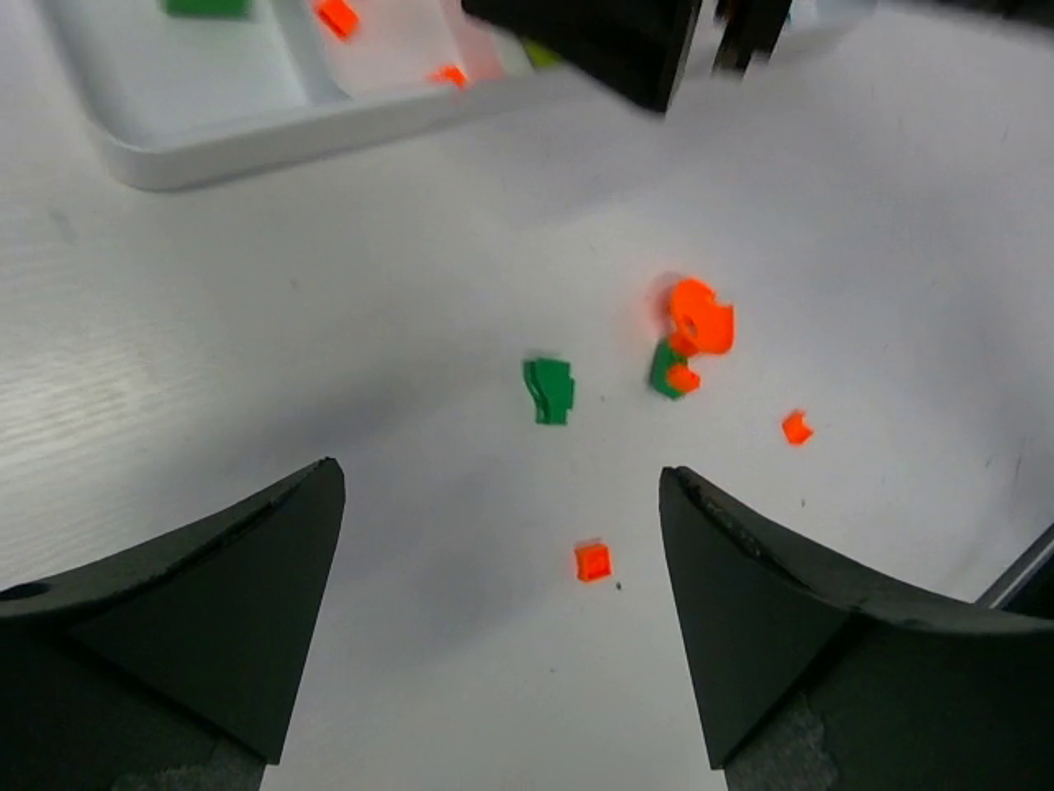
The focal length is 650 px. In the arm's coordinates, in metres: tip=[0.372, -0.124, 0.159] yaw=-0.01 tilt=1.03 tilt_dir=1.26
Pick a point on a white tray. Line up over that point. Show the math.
White tray: at (191, 99)
Where the gripper would land: (361, 462)
Error right in the picture ≈ -0.075 m
Error up in the picture ≈ 0.144 m
Picture right, in the arm's axes = (cos(yaw), sin(yaw)) = (cos(-0.01), sin(-0.01)) = (1.000, -0.010)
Picture up, in the arm's axes = (-sin(yaw), cos(yaw)) = (0.010, 1.000)
Move = error right × picture right + error up × picture up = -0.075 × (1.000, -0.010) + 0.144 × (0.010, 1.000) = (-0.074, 0.145) m
Goal = tip + move = (0.372, -0.124) + (-0.074, 0.145) = (0.298, 0.021) m
Distance to move = √((-0.074)² + 0.145²) = 0.163 m
Lined up before moving (within 0.02 m)? 0.163 ≥ 0.02, so no
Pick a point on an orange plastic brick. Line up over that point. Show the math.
Orange plastic brick: at (590, 556)
Where the gripper would land: (361, 462)
Error right in the picture ≈ 0.118 m
Error up in the picture ≈ -0.048 m
Picture right, in the arm's axes = (cos(yaw), sin(yaw)) = (cos(-0.01), sin(-0.01)) = (1.000, -0.010)
Picture up, in the arm's axes = (-sin(yaw), cos(yaw)) = (0.010, 1.000)
Move = error right × picture right + error up × picture up = 0.118 × (1.000, -0.010) + (-0.048) × (0.010, 1.000) = (0.118, -0.049) m
Goal = tip + move = (0.372, -0.124) + (0.118, -0.049) = (0.490, -0.173) m
Distance to move = √(0.118² + (-0.049)²) = 0.128 m
Lined up before moving (within 0.02 m)? 0.128 ≥ 0.02, so no
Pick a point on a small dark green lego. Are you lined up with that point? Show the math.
Small dark green lego: at (547, 378)
Where the gripper would land: (361, 462)
Error right in the picture ≈ 0.090 m
Error up in the picture ≈ 0.042 m
Picture right, in the arm's axes = (cos(yaw), sin(yaw)) = (cos(-0.01), sin(-0.01)) = (1.000, -0.010)
Picture up, in the arm's axes = (-sin(yaw), cos(yaw)) = (0.010, 1.000)
Move = error right × picture right + error up × picture up = 0.090 × (1.000, -0.010) + 0.042 × (0.010, 1.000) = (0.090, 0.041) m
Goal = tip + move = (0.372, -0.124) + (0.090, 0.041) = (0.462, -0.083) m
Distance to move = √(0.090² + 0.041²) = 0.099 m
Lined up (within 0.02 m)? 0.099 ≥ 0.02, so no
